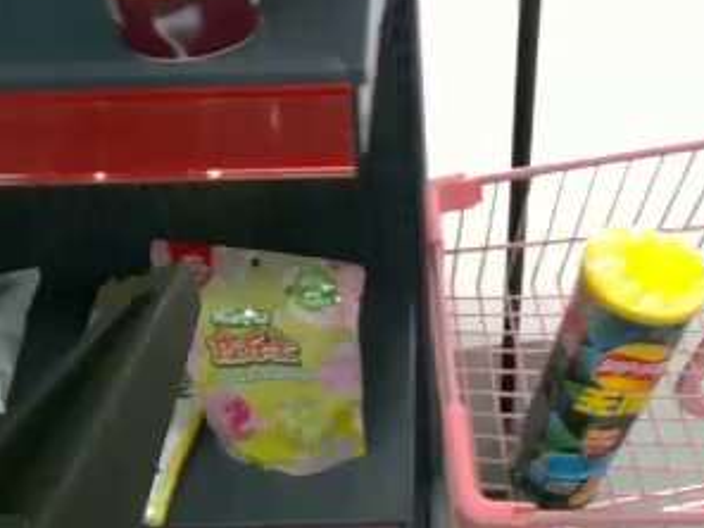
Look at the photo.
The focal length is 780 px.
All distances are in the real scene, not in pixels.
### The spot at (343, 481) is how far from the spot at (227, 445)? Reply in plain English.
From the spot at (227, 445) to the spot at (343, 481) it is 105 mm.

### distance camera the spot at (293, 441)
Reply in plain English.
The spot at (293, 441) appears at a camera distance of 651 mm.

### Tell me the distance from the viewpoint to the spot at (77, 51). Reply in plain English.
The spot at (77, 51) sits 384 mm from the camera.

